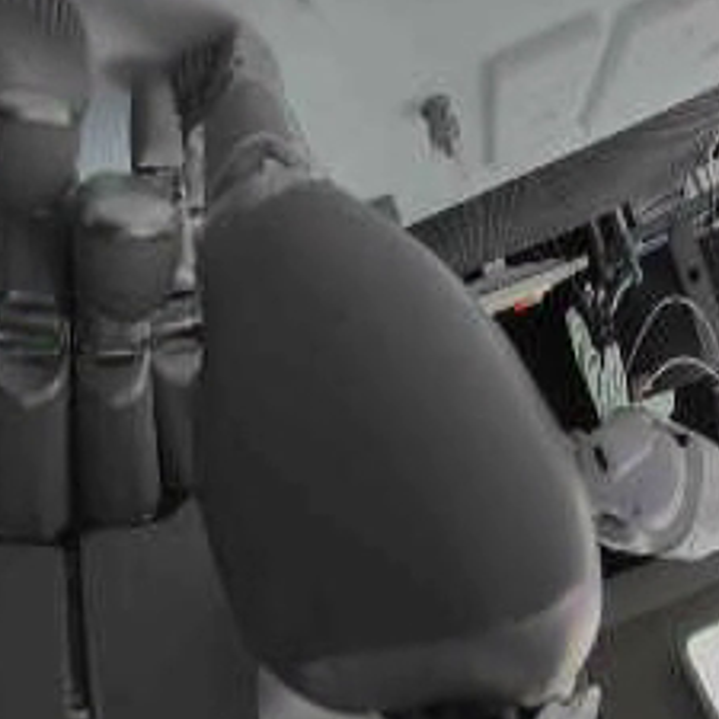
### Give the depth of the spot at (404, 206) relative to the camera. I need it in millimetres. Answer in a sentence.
From the lens, the spot at (404, 206) is about 284 millimetres away.

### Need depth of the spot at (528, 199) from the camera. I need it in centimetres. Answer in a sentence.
The range from the camera to the spot at (528, 199) is 39.3 centimetres.

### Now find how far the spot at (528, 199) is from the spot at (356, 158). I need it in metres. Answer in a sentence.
The distance from the spot at (356, 158) to the spot at (528, 199) is 0.261 metres.

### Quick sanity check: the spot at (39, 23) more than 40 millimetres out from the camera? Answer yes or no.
Yes.

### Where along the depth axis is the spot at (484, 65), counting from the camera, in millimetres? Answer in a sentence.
Seen from the camera, the spot at (484, 65) lies at a depth of 151 millimetres.

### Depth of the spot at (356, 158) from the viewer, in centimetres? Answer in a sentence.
The spot at (356, 158) has a depth from the camera of 19.7 centimetres.

